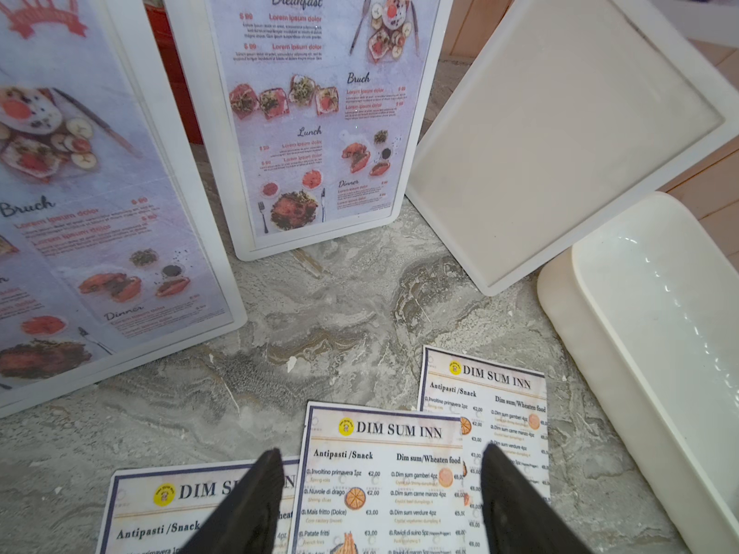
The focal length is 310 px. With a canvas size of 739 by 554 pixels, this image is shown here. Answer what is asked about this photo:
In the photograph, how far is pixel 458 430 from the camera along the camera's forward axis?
276 mm

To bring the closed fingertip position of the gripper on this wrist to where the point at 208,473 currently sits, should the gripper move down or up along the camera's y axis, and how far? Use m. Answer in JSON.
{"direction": "down", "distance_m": 0.079}

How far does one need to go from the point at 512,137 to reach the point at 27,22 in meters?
0.280

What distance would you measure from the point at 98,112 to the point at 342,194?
0.571 ft

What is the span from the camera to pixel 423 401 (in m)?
0.278

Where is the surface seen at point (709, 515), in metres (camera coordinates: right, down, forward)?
(0.288, 0.189, 0.247)

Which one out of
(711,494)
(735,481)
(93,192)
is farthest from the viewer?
(735,481)

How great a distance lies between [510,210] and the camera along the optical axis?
0.930ft

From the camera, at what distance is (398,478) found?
25.0cm

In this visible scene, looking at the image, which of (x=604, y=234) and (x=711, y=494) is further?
(x=604, y=234)

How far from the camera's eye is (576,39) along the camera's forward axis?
0.701 feet

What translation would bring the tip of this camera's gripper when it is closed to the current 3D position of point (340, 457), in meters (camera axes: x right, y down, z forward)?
(-0.027, 0.082, 0.152)

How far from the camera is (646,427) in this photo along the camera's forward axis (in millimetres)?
272

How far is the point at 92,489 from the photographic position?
206mm

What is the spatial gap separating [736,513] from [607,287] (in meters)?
0.253

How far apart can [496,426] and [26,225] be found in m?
0.340

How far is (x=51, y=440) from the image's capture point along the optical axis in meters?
0.211

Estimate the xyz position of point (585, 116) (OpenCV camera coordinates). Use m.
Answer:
(0.160, -0.111, 0.224)

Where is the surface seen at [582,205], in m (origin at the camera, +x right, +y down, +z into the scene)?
(0.172, -0.054, 0.245)

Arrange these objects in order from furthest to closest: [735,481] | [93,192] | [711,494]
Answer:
[735,481]
[711,494]
[93,192]

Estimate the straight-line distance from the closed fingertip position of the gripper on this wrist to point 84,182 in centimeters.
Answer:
15.7

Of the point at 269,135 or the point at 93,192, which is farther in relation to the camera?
the point at 269,135

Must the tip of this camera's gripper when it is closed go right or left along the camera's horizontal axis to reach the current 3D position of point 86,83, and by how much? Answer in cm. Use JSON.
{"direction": "left", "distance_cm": 10.3}

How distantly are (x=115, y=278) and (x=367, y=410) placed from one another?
0.640 feet

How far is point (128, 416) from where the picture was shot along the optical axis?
22.5 cm

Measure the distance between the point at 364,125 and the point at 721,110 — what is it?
0.226m

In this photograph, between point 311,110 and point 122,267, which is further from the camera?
point 311,110
